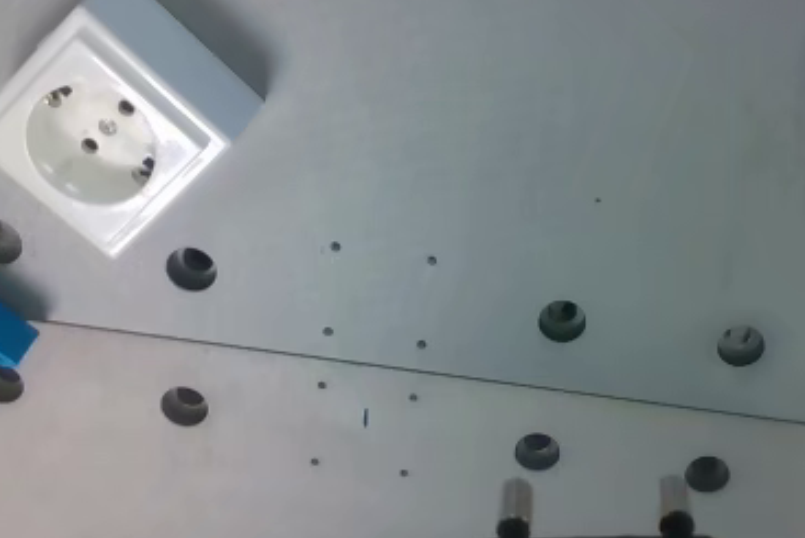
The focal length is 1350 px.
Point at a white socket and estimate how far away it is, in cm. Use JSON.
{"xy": [121, 106], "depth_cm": 43.6}
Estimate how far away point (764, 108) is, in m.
0.470
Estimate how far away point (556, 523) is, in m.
0.550
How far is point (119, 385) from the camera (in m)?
0.520
